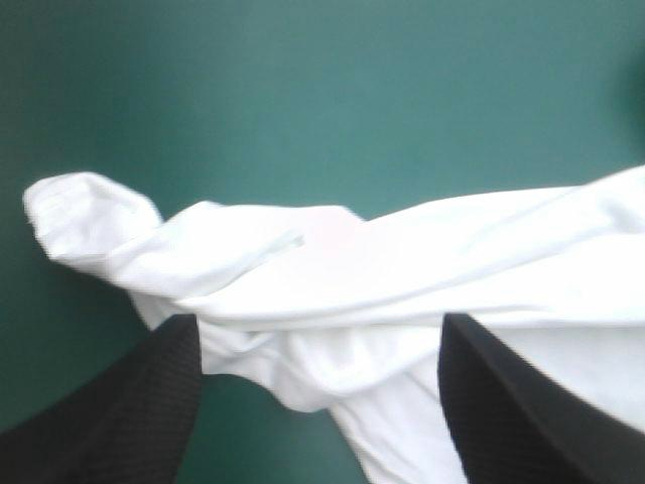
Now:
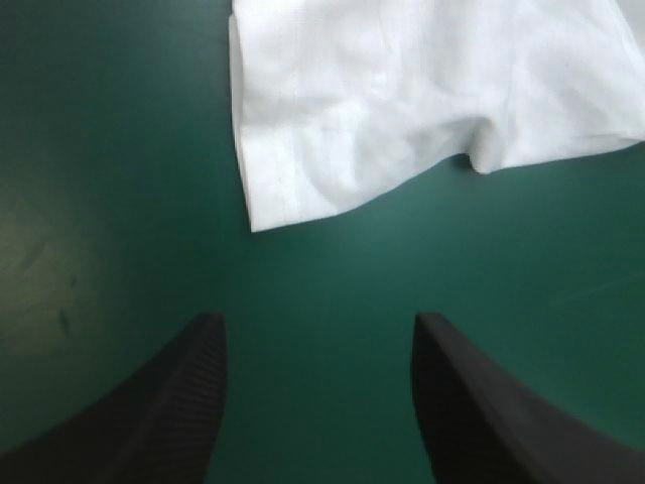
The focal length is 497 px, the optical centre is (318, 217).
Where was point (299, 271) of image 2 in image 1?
out of view
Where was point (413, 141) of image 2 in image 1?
out of view
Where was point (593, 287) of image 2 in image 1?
out of view
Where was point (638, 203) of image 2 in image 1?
out of view
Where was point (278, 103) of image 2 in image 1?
out of view
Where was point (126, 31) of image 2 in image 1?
out of view
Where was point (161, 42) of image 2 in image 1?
out of view
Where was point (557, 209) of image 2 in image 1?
out of view
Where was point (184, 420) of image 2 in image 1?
on the gripper
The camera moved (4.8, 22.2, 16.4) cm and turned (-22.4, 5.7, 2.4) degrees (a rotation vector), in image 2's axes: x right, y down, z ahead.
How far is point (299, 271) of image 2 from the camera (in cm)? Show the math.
Same point in image 1: out of view, so can't triangulate
Depth ≈ 21.1 cm
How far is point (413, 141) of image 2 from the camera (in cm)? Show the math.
Same point in image 1: out of view, so can't triangulate
Depth ≈ 20.9 cm
